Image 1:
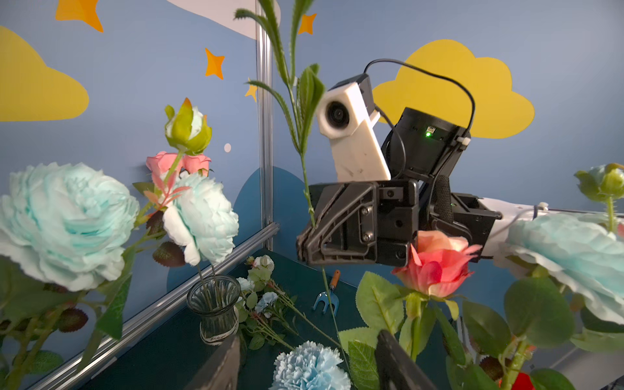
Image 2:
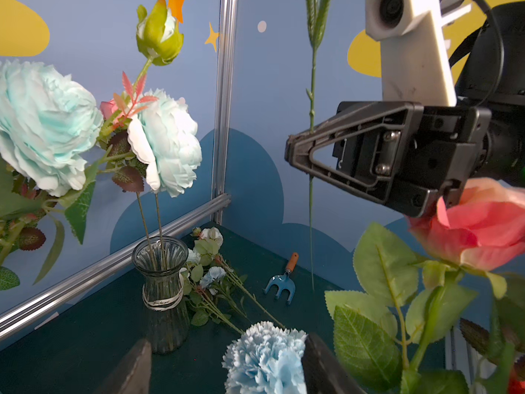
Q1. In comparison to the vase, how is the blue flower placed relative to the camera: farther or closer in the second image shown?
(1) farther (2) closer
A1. (2)

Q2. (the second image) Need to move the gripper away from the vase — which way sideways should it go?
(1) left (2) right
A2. (2)

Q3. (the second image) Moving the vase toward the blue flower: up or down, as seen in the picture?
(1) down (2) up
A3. (2)

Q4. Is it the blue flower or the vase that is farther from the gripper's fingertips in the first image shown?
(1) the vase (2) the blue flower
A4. (1)

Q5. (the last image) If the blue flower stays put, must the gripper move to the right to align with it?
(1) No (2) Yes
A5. (1)

